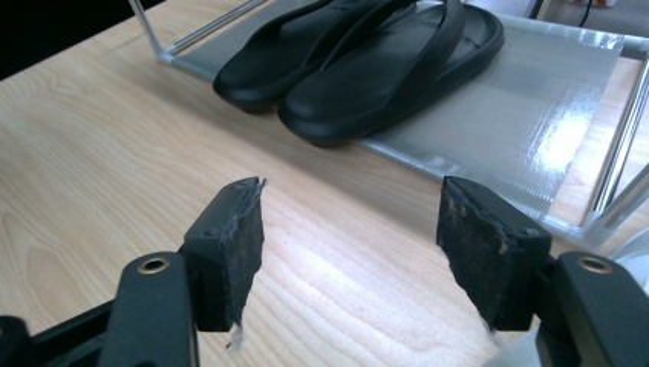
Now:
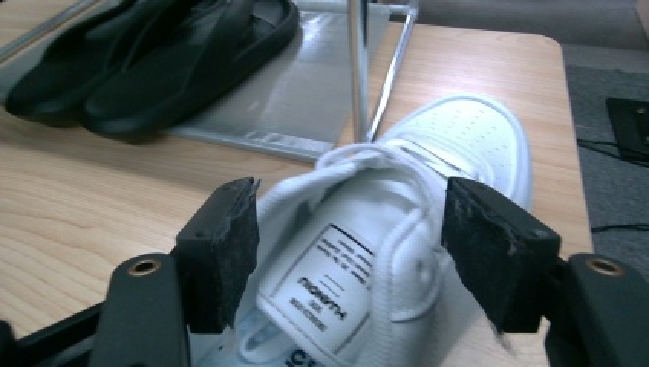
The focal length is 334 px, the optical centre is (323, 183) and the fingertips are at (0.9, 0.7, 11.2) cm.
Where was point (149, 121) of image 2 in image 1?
[345, 130]
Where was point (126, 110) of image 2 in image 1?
[324, 115]
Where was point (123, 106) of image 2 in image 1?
[321, 109]
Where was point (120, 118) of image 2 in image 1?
[318, 122]
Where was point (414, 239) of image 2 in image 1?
out of view
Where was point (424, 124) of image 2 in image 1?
out of view
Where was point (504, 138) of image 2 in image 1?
out of view
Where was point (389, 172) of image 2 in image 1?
out of view
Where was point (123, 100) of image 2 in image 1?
[322, 102]
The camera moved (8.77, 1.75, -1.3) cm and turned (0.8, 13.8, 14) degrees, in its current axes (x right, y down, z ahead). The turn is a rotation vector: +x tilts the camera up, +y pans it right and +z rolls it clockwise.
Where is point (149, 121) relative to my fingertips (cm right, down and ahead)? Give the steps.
Match in image 1: (345, 130)
Lens distortion: small
With the camera's turn undone = (345, 130) rotated by (-0.8, -13.8, -14) degrees = (252, 140)
Shift in x = 252 − 149 = 103 px
Pixels from centre = 252 − 323 = -71 px
Depth = (focal length × move right − pixels from centre × move ahead) ÷ shift = (334 × 8.77 − (-71) × (-1.3)) ÷ 103 = (2929.18 − 92.3) ÷ 103 = 2836.88 ÷ 103 = 27.5 cm
Right of the camera = (x − centre x) × depth ÷ focal length = (149 − 323) × 27.5 ÷ 334 = -14.3 cm
Down from the camera = (y − centre y) × depth ÷ focal length = (121 − 183) × 27.5 ÷ 334 = -5.1 cm
Offset = (right, down, depth) − fingertips = (-14.3, -5.1, 27.5) − (0.9, 0.7, 11.2) = (-15.2, -5.8, 16.3) cm
Would closing now pinch that exact spot? no
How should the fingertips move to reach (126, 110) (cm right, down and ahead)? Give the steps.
Match in image 1: (324, 115)
Lens distortion: small
With the camera's turn undone = (324, 115) rotated by (-0.8, -13.8, -14) degrees = (226, 129)
Shift in x = 226 − 126 = 100 px
Pixels from centre = 226 − 323 = -97 px
Depth = (focal length × move right − pixels from centre × move ahead) ÷ shift = (334 × 8.77 − (-97) × (-1.3)) ÷ 100 = (2929.18 − 126.1) ÷ 100 = 2803.08 ÷ 100 = 28.0 cm
Right of the camera ≈ -16.7 cm
Down from the camera ≈ -6.1 cm
Offset = (right, down, depth) − fingertips = (-16.7, -6.1, 28.0) − (0.9, 0.7, 11.2) = (-17.6, -6.8, 16.8) cm
Would closing now pinch that exact spot? no
